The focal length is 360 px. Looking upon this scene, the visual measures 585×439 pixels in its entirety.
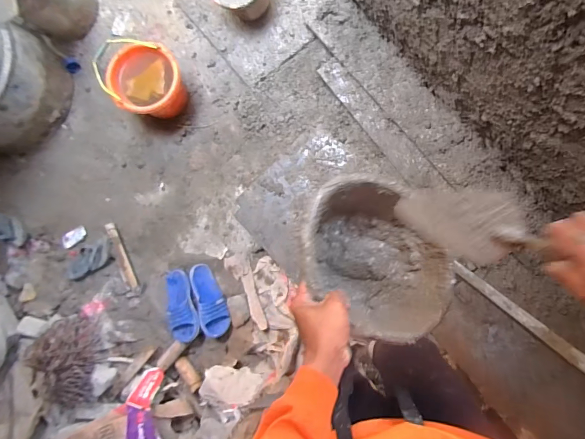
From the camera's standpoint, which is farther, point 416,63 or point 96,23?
point 96,23

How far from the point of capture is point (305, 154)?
54.81 inches

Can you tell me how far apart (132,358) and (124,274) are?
0.330m

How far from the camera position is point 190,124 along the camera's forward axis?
153.7cm

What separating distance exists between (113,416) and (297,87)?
1.365 meters

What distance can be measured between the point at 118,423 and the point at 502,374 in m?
1.286

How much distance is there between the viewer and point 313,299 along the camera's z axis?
1.537 ft

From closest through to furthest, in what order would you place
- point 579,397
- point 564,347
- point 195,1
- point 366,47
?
1. point 564,347
2. point 579,397
3. point 366,47
4. point 195,1

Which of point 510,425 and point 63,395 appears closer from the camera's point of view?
point 510,425

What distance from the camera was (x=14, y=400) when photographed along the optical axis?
1555mm

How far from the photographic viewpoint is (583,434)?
0.986 m

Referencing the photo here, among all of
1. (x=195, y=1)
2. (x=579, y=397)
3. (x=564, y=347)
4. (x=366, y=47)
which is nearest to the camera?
(x=564, y=347)

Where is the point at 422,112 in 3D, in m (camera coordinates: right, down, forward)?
(0.468, -0.384, 1.239)

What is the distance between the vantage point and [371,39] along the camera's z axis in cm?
128.7

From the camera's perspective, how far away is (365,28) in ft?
4.250

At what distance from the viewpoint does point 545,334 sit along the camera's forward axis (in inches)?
26.71

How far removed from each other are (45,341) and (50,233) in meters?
0.447

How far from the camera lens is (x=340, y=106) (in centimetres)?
135.9

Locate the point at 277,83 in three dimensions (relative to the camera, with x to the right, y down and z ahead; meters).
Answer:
(-0.054, -0.553, 1.464)

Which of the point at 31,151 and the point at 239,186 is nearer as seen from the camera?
the point at 239,186

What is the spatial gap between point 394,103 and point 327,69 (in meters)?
0.296

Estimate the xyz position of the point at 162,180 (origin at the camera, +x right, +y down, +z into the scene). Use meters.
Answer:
(-0.530, -0.161, 1.543)

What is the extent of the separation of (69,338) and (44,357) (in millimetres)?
94
